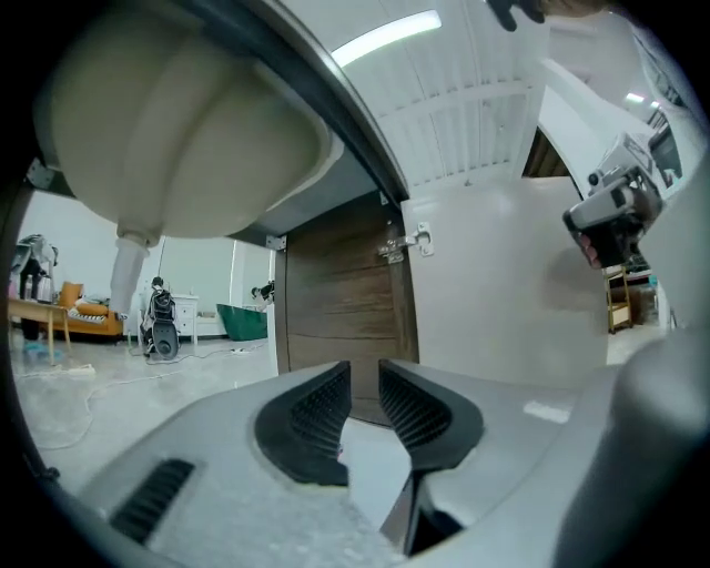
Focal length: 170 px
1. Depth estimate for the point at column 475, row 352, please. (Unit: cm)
about 22.4 centimeters
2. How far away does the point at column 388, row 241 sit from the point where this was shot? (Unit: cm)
about 31.8 centimeters
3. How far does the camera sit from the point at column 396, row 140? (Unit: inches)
about 84.6 inches
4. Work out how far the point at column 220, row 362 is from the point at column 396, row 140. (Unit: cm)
about 375.3 centimeters
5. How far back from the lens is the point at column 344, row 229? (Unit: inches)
about 15.2 inches
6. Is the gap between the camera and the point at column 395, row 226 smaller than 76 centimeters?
yes
